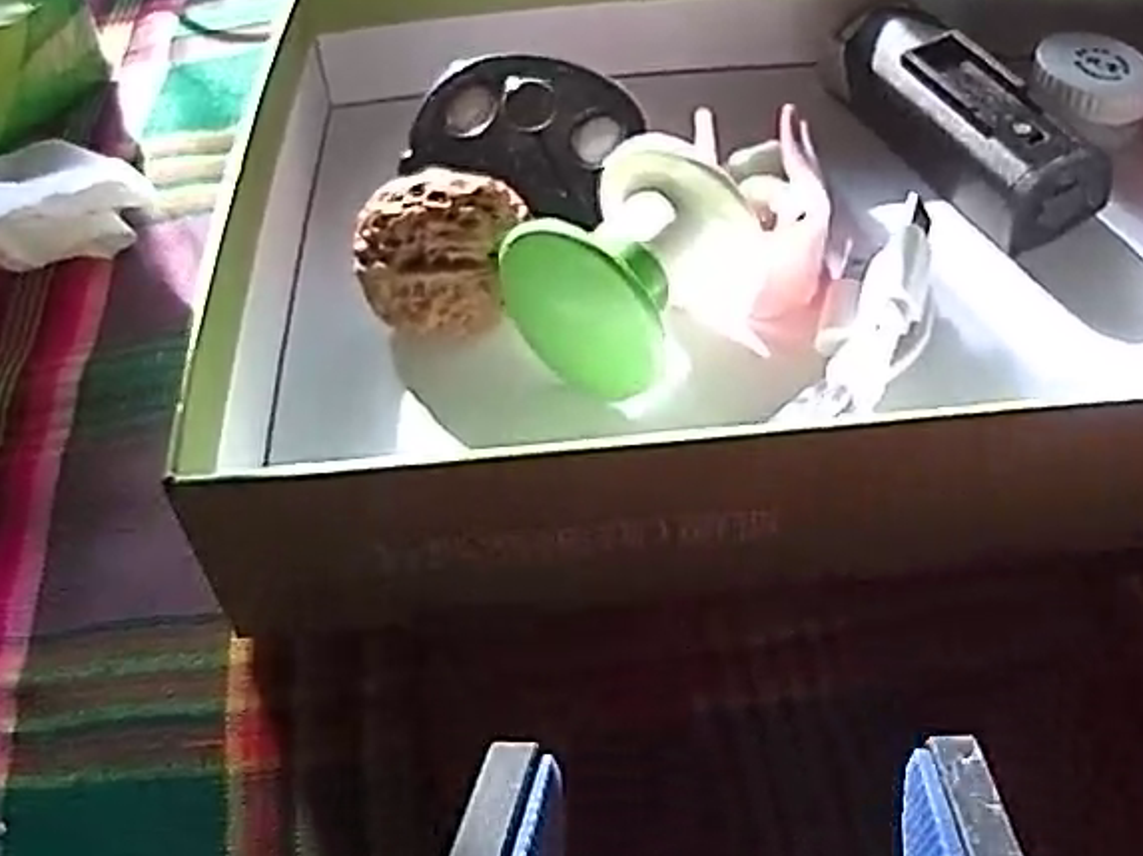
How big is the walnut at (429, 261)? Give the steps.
Real span ≈ 2.8 cm
Endpoints: (409, 331), (457, 170)
Span in the image = sqrt((457 - 409)^2 + (331 - 170)^2) = 168 px
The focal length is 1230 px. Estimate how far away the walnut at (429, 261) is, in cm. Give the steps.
Distance = focal length * real span / span in the image = 1230 * 2.8 / 168 = 20.5 cm
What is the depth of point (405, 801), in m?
0.157
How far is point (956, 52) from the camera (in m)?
0.240
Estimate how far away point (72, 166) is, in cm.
23.3
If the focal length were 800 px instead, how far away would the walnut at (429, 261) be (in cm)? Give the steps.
Distance = focal length * real span / span in the image = 800 * 2.8 / 168 = 13.3 cm
